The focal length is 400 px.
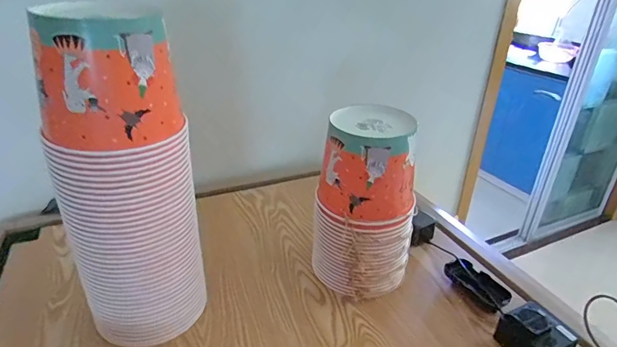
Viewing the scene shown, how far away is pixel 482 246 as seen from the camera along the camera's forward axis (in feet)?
2.590

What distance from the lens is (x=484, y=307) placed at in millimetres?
626

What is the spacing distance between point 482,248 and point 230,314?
503 millimetres

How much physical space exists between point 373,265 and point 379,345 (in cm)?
11.3

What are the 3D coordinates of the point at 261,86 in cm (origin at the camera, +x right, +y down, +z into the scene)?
(-12.0, -22.4, 101.5)

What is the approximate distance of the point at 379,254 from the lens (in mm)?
606

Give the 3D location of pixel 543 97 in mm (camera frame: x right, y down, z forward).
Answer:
(1302, -422, 2187)

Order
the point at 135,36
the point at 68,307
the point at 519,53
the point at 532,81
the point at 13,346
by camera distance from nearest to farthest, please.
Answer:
the point at 135,36 → the point at 13,346 → the point at 68,307 → the point at 532,81 → the point at 519,53

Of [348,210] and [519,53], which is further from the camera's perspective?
[519,53]

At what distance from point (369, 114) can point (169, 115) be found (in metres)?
0.300

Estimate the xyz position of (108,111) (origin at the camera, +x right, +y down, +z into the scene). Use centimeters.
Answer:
(-20.7, -6.4, 40.8)

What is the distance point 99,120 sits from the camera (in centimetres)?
40.9

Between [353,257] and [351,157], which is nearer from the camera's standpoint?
[351,157]

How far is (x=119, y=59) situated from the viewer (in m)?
0.395

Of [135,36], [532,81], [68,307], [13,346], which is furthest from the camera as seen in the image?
[532,81]

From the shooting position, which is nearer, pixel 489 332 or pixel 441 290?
pixel 489 332

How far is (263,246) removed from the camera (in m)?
0.756

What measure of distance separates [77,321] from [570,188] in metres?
2.305

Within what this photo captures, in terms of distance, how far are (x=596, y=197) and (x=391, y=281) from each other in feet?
6.935

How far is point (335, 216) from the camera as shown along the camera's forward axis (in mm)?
597

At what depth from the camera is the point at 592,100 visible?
1808 millimetres

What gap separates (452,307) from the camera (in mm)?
638

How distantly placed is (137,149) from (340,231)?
313 mm
